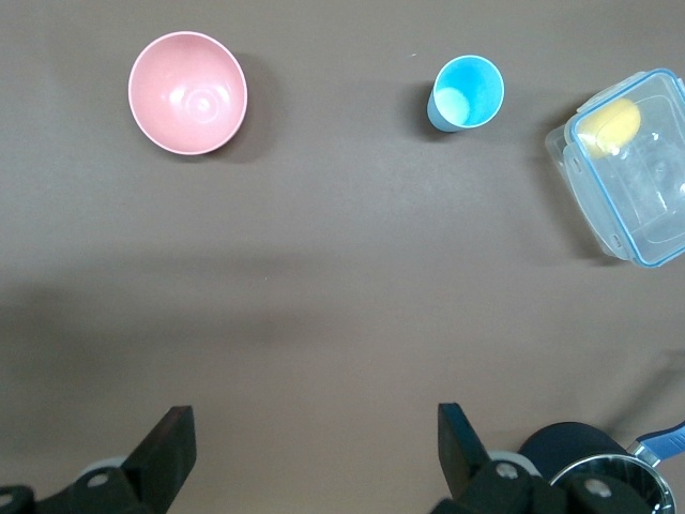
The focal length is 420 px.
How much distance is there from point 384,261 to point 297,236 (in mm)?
119

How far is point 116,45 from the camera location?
50.9 cm

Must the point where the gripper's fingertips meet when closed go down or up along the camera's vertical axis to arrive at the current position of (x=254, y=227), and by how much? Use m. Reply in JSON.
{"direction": "up", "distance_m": 0.100}

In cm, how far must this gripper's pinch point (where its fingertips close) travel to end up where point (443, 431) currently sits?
5.1

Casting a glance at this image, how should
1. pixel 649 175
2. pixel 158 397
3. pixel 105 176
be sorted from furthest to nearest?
pixel 158 397, pixel 105 176, pixel 649 175

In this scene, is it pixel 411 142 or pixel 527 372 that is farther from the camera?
pixel 527 372

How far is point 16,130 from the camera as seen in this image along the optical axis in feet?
1.70

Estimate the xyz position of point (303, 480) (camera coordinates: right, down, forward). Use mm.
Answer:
(-59, 312, 579)

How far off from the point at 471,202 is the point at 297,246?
0.23 meters

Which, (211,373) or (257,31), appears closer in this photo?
(257,31)

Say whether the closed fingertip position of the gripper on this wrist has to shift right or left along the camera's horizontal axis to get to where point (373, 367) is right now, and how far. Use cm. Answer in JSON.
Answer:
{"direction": "right", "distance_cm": 4.9}

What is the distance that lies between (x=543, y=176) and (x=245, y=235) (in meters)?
0.40

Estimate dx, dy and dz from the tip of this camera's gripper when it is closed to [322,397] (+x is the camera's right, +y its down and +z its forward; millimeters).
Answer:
(-20, 130, 402)

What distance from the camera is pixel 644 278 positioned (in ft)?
1.82

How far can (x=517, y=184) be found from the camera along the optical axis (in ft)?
1.76

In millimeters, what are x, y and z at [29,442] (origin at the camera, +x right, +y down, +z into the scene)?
(-434, 253, 564)

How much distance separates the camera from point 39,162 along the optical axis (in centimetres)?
52.3

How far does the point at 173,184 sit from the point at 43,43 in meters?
0.23

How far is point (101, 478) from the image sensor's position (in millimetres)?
103

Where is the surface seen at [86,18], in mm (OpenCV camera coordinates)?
(-319, -295, 505)

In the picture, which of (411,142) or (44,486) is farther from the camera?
(44,486)

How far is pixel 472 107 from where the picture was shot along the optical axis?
1.685 ft

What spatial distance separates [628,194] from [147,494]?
56.4 cm

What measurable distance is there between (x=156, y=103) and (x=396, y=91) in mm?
293

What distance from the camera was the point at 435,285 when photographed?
551mm

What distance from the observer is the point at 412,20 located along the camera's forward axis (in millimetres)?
513

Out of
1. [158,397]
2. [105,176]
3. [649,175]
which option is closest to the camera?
[649,175]
